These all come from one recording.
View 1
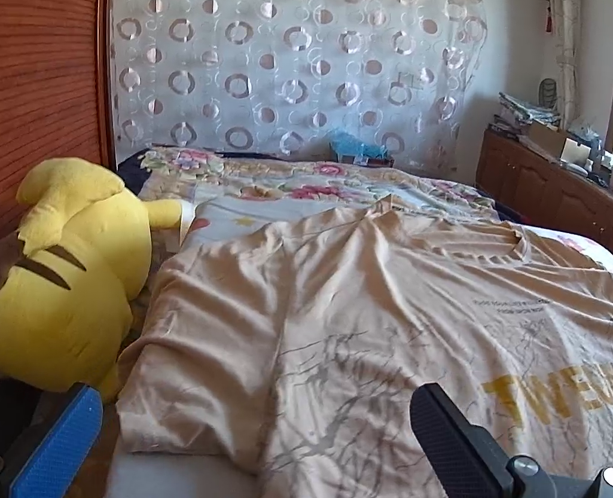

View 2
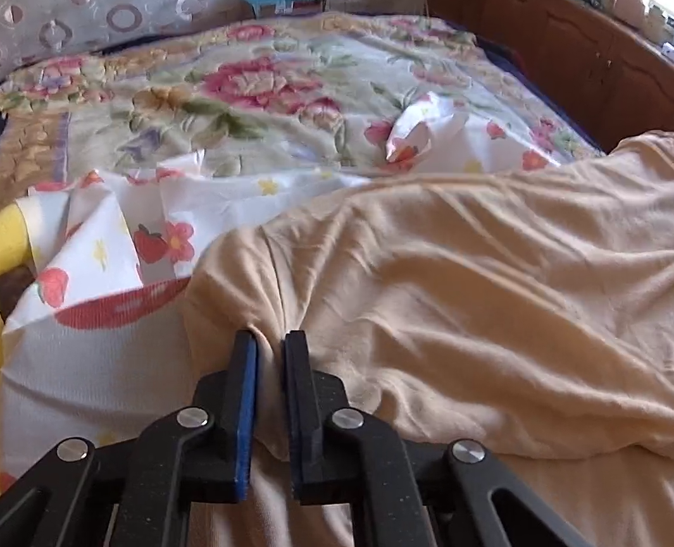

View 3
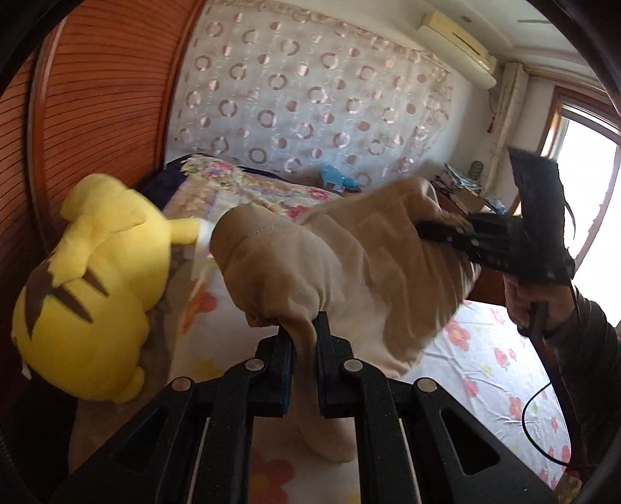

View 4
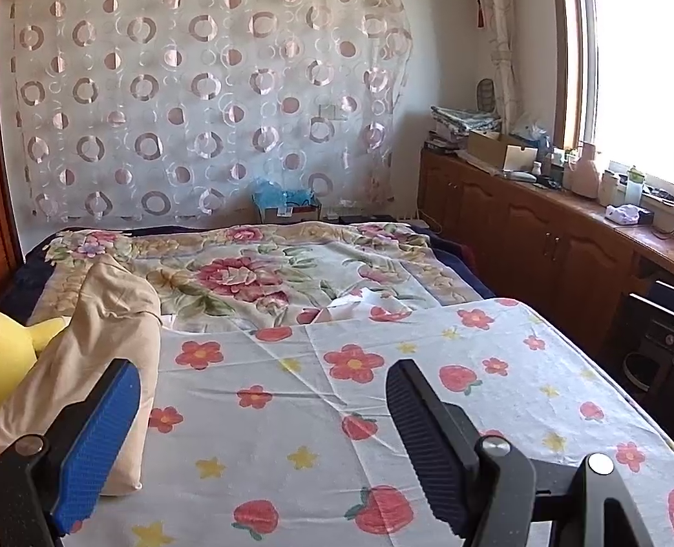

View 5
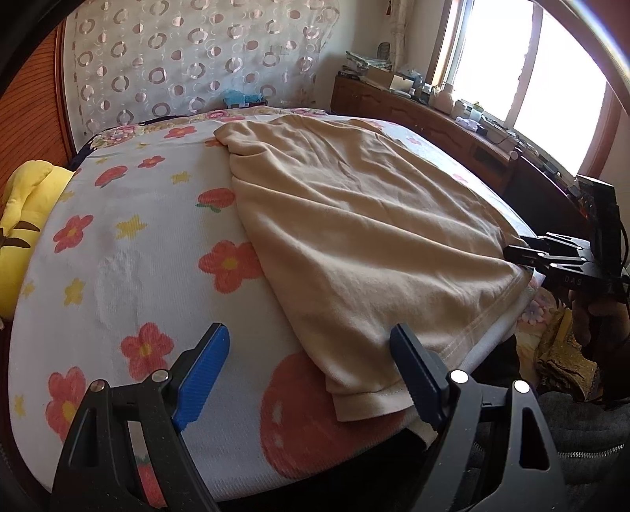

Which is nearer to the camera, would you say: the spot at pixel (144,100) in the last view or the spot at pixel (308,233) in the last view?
the spot at pixel (308,233) in the last view
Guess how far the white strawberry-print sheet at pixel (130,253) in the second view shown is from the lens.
~0.352 meters
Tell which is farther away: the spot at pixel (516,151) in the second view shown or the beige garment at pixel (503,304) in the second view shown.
the spot at pixel (516,151) in the second view shown
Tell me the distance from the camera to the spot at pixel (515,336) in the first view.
~0.269 meters
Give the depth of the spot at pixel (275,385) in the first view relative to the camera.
~0.196 meters
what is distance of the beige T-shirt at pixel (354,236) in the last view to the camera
~0.167 meters
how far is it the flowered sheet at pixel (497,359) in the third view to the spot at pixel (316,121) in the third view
~1.830 meters
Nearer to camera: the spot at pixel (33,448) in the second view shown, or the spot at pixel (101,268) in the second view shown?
the spot at pixel (33,448) in the second view shown
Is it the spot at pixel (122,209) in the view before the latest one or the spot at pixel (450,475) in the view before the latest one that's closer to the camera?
the spot at pixel (450,475) in the view before the latest one
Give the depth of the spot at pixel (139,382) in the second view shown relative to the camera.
~0.130 meters
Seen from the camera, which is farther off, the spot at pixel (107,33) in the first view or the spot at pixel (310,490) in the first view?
the spot at pixel (107,33) in the first view
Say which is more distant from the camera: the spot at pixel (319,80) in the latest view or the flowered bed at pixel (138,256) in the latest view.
the spot at pixel (319,80) in the latest view
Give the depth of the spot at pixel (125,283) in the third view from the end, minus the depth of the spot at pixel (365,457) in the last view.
0.210 meters
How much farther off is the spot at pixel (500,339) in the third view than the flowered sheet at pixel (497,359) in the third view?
~0.048 meters
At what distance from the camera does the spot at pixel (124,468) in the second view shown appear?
~0.061 meters
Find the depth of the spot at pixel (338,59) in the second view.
~0.838 meters
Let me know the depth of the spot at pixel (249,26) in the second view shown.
~0.940 meters
